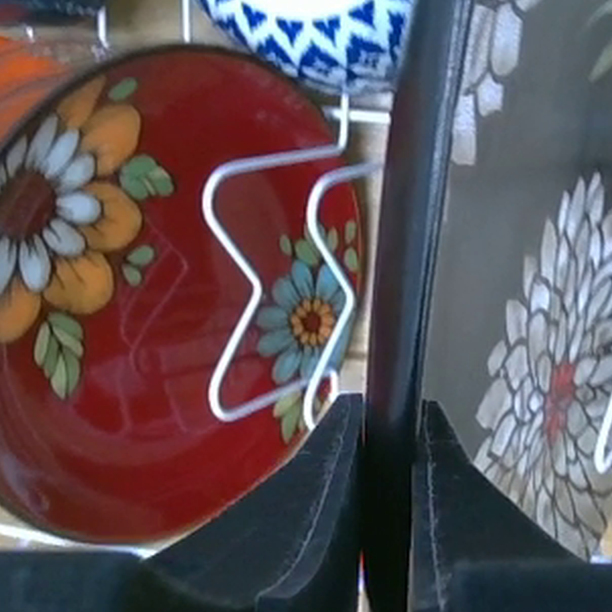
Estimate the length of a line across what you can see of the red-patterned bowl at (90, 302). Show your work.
Actual size ~ 14.8 cm
Edges: (60, 533), (221, 50)
Size in the image = sqrt((221 - 60)**2 + (533 - 50)**2) = 509 px
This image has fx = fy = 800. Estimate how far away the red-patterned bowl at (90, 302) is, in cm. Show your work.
Distance from the camera = focal length * actual size / size in the image = 800 * 14.8 / 509 = 23.3 cm
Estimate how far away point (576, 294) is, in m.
0.22
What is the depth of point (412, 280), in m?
0.11
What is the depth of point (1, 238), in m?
0.20
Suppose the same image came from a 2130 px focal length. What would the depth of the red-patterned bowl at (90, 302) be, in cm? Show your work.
Distance from the camera = focal length * actual size / size in the image = 2130 * 14.8 / 509 = 61.9 cm
